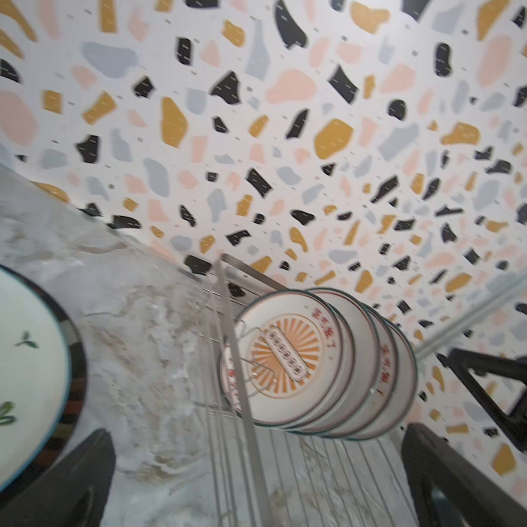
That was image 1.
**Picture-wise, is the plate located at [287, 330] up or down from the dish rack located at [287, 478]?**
Up

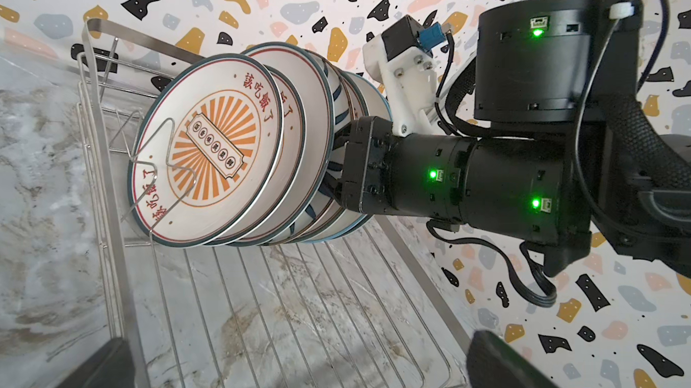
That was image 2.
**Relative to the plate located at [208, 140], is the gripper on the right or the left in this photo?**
Right

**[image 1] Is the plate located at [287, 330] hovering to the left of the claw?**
Nope

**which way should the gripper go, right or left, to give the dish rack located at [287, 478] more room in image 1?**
Left

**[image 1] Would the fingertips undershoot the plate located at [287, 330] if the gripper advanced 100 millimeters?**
Yep

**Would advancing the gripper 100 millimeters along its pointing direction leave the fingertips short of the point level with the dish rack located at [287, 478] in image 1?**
Yep

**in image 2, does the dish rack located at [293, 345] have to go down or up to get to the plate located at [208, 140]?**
Up

